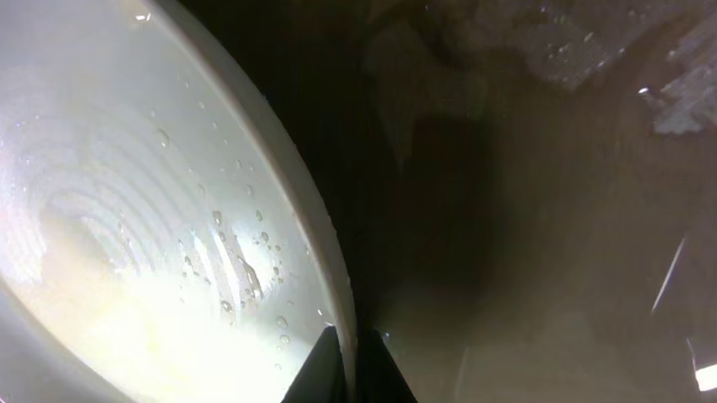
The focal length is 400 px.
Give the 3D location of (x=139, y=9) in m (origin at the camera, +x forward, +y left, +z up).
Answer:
(0.084, 0.048, 0.042)

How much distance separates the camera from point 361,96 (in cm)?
7.8

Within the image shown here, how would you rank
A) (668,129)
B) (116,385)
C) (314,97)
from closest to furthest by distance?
(668,129), (314,97), (116,385)

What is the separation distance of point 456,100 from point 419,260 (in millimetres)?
35

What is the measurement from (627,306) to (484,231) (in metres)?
0.029

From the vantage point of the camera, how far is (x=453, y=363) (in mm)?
95

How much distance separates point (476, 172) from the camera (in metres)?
0.075

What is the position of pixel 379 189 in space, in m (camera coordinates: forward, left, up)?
(0.084, -0.004, 0.002)

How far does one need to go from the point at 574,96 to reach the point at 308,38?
0.049 metres

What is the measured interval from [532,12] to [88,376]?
20.1 cm

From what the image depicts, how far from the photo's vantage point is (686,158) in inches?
2.46

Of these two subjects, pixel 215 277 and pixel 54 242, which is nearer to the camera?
pixel 215 277

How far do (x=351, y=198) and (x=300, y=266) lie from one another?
2.2 cm

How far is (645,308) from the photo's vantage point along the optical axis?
0.073 metres

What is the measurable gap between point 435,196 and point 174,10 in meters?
0.068

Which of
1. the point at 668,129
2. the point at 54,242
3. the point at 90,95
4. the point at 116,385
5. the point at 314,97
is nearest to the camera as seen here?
the point at 668,129

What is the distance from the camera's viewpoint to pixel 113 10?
0.286 ft

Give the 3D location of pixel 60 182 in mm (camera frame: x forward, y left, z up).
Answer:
(121, 94, 6)

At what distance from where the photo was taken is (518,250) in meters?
0.077

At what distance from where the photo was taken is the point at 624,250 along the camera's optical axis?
0.231 feet

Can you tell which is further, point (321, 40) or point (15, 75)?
point (15, 75)

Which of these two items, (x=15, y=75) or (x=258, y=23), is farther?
(x=15, y=75)

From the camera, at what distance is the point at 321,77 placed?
8.0 centimetres
